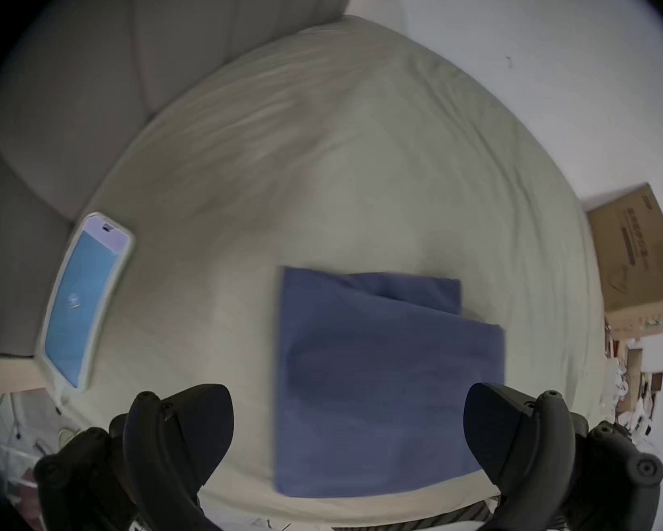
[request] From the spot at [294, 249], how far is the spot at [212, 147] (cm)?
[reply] about 14 centimetres
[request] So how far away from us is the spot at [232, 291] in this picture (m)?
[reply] about 0.17 metres
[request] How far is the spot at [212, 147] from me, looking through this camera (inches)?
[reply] about 8 inches
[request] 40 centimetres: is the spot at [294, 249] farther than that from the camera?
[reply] no
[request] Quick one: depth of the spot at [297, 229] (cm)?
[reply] about 20 centimetres
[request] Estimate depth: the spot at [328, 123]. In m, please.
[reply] about 0.25 metres
